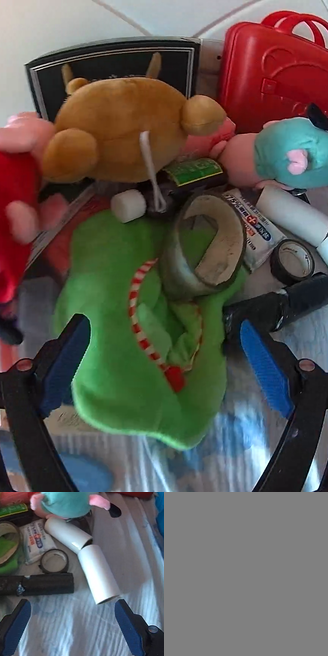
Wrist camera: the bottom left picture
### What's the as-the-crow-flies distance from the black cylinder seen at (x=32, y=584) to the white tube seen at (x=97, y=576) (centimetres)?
~10.4 centimetres

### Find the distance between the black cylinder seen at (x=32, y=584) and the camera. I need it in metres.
~0.214 metres

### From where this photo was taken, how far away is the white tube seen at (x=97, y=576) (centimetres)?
~22.1 centimetres

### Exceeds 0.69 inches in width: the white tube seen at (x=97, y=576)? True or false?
true

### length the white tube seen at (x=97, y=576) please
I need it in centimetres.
~10.0 centimetres

